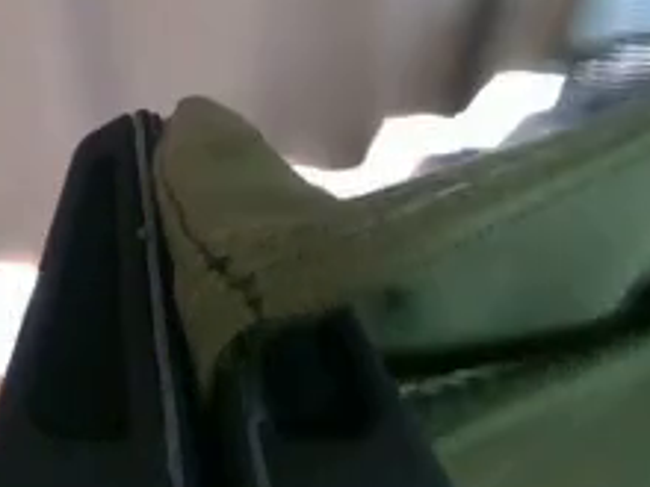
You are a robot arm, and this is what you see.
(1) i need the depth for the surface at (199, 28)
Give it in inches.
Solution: about 37.5 in
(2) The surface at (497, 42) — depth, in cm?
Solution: about 124.6 cm
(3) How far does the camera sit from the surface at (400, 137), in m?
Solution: about 1.275 m
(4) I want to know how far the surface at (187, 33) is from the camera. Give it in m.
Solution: about 0.952 m
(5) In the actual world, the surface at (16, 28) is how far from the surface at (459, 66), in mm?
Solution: about 606 mm
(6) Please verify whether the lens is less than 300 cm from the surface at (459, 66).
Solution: yes
